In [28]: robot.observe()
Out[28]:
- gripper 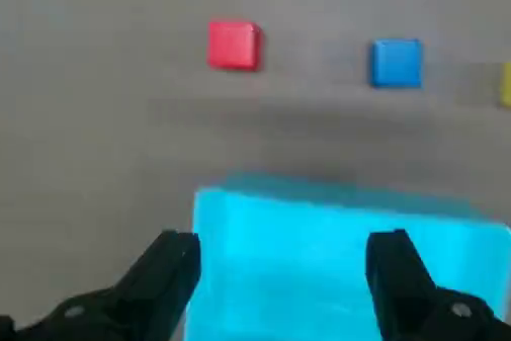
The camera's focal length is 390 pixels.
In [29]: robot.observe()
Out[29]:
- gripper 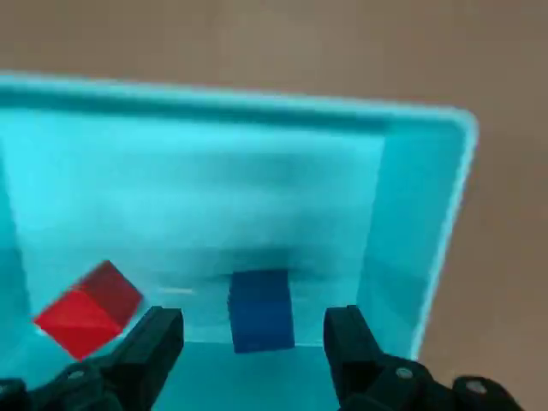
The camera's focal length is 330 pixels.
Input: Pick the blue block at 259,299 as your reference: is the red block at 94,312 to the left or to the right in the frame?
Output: left
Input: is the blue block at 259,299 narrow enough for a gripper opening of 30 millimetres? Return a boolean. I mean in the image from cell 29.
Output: false
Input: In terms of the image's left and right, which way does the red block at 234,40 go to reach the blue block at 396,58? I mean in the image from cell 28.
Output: right
